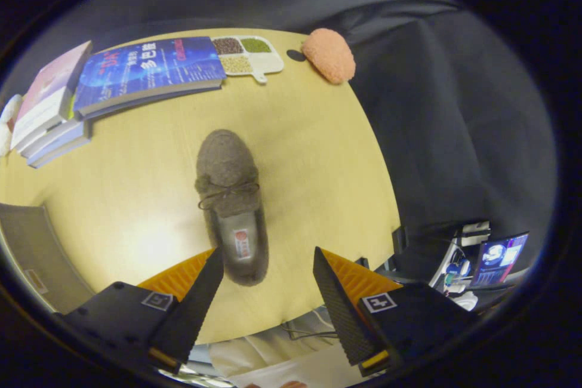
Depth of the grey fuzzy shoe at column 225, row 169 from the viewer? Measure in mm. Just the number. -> 228
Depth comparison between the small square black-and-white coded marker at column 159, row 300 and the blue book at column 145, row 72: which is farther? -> blue book
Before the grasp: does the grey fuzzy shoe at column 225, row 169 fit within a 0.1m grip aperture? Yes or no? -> yes
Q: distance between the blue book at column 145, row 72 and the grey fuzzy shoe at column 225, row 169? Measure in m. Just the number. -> 0.245
